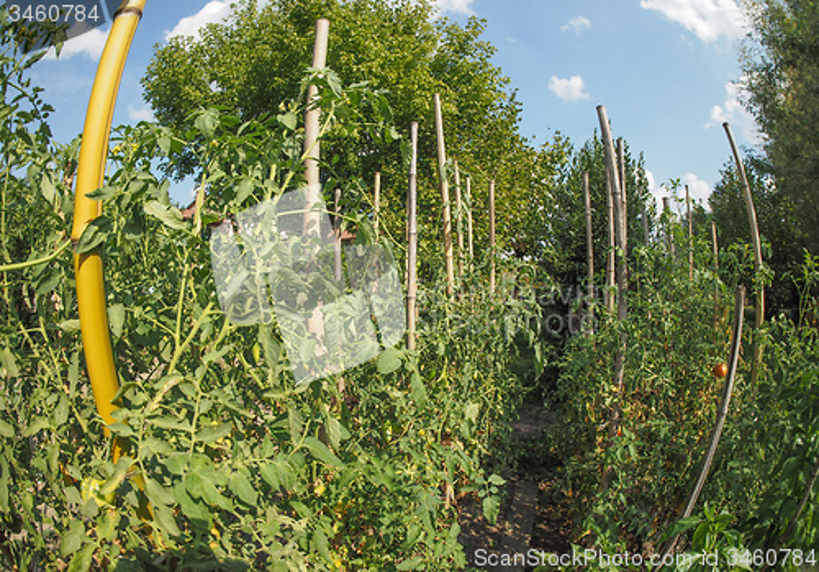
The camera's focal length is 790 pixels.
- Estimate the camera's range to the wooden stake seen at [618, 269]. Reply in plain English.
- 3.7 meters or so.
